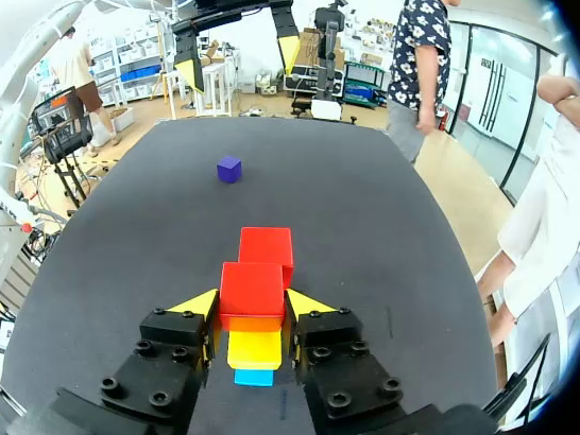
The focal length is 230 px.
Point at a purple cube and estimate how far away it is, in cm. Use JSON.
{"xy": [229, 164], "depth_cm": 35.7}
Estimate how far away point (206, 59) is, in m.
1.704
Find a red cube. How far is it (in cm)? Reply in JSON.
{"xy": [263, 244], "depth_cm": 13.1}
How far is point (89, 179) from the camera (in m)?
1.624
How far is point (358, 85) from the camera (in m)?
3.043
